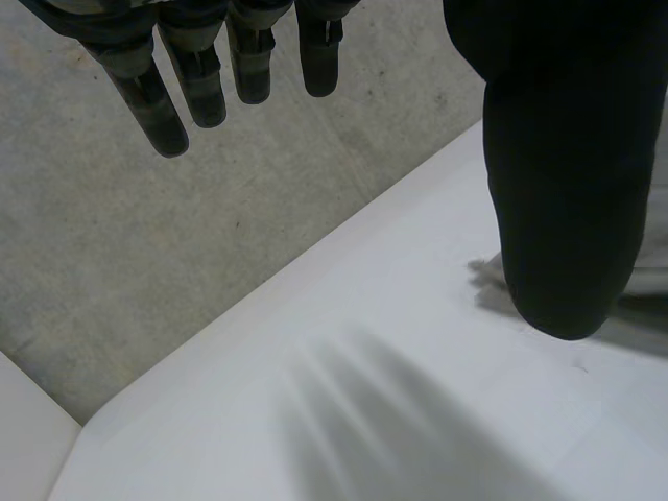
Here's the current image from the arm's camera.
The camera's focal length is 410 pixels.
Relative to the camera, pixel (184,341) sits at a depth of 25.0 inches.
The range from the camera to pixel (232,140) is 24.6 inches.
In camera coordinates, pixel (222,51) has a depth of 24.0 inches.
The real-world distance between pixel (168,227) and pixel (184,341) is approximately 7.1 inches.
